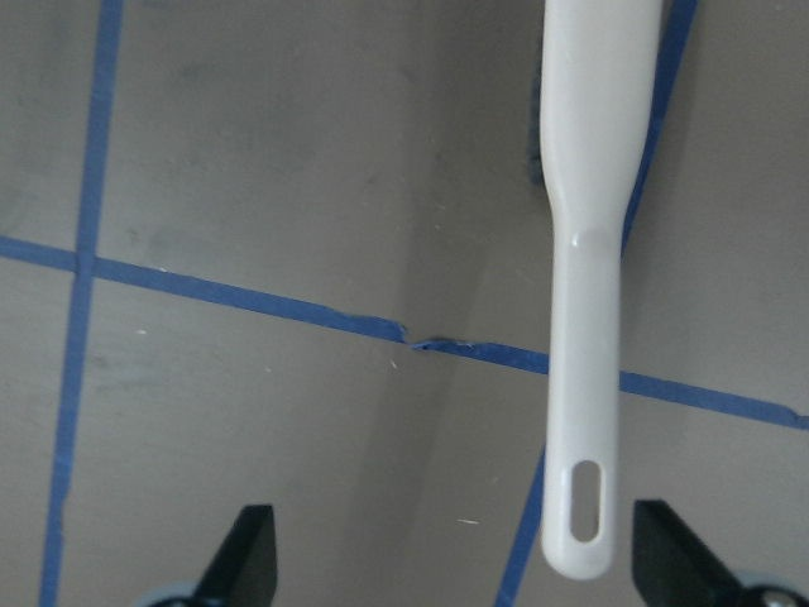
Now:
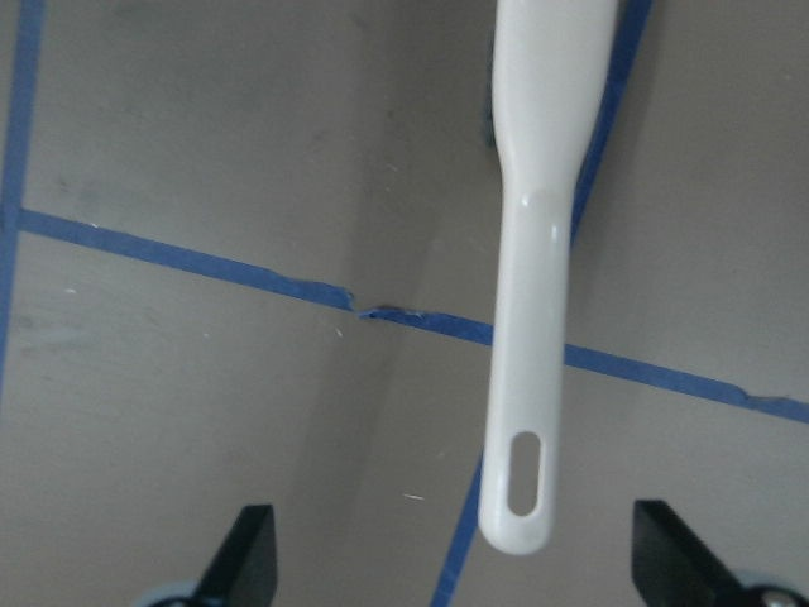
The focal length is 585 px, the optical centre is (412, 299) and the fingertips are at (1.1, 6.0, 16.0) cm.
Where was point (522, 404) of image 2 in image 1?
[582, 434]
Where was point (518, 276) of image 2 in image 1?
[572, 311]
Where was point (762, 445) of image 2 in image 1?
out of view
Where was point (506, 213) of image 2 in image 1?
[557, 252]
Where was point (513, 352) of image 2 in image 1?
[571, 384]
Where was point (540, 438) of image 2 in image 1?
[600, 466]
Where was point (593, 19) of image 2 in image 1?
[636, 67]
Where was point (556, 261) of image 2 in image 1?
[608, 296]
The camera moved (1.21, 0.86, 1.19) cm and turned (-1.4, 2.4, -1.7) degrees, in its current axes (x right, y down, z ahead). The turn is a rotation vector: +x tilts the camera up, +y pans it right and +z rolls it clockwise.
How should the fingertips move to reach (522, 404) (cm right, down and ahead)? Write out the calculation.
Match in image 1: (582, 434)
Lens distortion: small
With the camera's turn undone = (582, 434) rotated by (1.4, -2.4, 1.7) degrees = (551, 422)
Shift in x = 551 − 522 = 29 px
Pixels from centre = 551 − 412 = 139 px
Depth = (focal length × move right − pixels from centre × move ahead) ÷ shift = (585 × 1.21 − 139 × 1.19) ÷ 29 = (707.85 − 165.41) ÷ 29 = 542.44 ÷ 29 = 18.7 cm
Right of the camera = (x − centre x) × depth ÷ focal length = (522 − 412) × 18.7 ÷ 585 = 3.5 cm
Down from the camera = (y − centre y) × depth ÷ focal length = (404 − 299) × 18.7 ÷ 585 = 3.4 cm
Offset = (right, down, depth) − fingertips = (3.5, 3.4, 18.7) − (1.1, 6.0, 16.0) = (2.4, -2.6, 2.7) cm
Between the fingers? no
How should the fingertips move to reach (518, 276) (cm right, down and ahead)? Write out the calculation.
Match in image 1: (572, 311)
Lens distortion: small
With the camera's turn undone = (572, 311) rotated by (1.4, -2.4, 1.7) degrees = (546, 301)
Shift in x = 546 − 518 = 28 px
Pixels from centre = 546 − 412 = 134 px
Depth = (focal length × move right − pixels from centre × move ahead) ÷ shift = (585 × 1.21 − 134 × 1.19) ÷ 28 = (707.85 − 159.46) ÷ 28 = 548.39 ÷ 28 = 19.6 cm
Right of the camera = (x − centre x) × depth ÷ focal length = (518 − 412) × 19.6 ÷ 585 = 3.6 cm
Down from the camera = (y − centre y) × depth ÷ focal length = (276 − 299) × 19.6 ÷ 585 = -0.8 cm
Offset = (right, down, depth) − fingertips = (3.6, -0.8, 19.6) − (1.1, 6.0, 16.0) = (2.5, -6.8, 3.6) cm
Between the fingers? no
